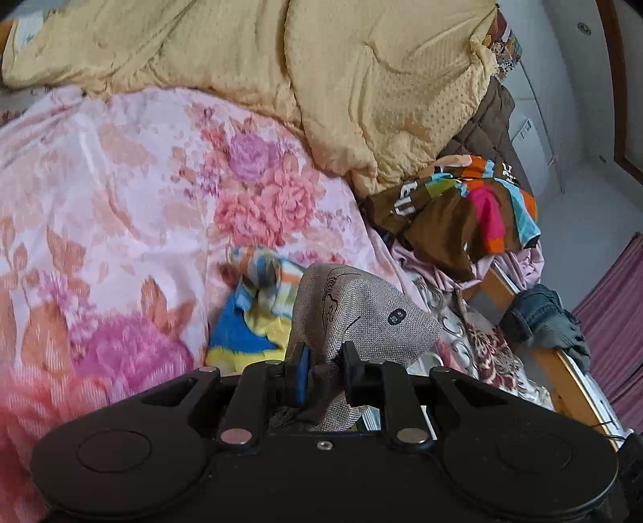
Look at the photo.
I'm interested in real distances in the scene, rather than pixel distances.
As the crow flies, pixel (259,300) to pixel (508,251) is 66.2 cm.
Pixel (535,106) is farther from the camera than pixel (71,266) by 121.2 cm.
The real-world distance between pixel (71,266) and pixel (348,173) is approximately 63.7 cm.
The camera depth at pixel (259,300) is 34.0 cm.
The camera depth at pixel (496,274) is 68.6 cm.
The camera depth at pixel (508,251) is 68.5 cm.
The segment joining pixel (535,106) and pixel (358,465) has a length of 228.9 cm.
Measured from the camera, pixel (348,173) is 70.9 cm away.
